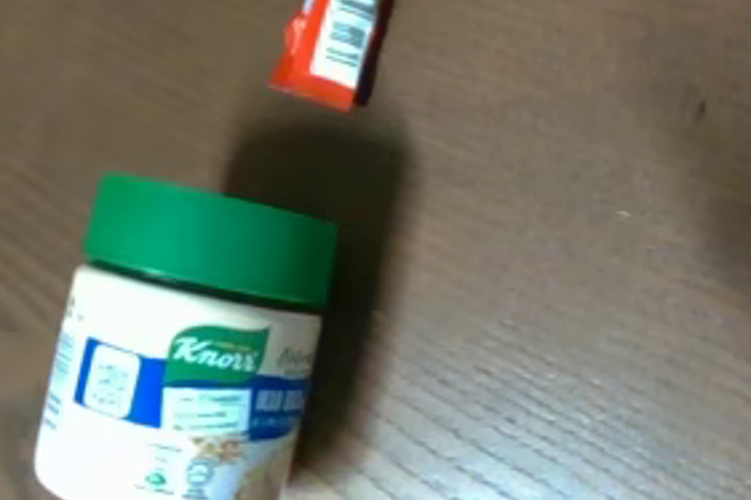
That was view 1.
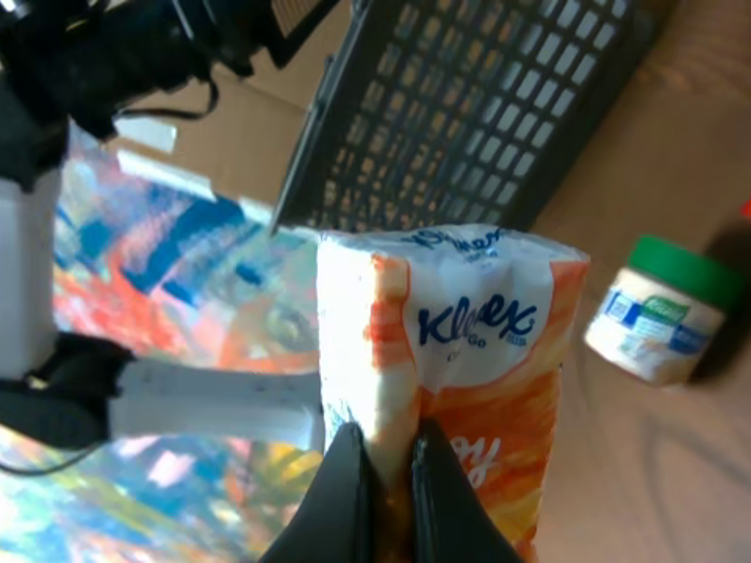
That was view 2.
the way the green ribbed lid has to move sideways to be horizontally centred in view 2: left.
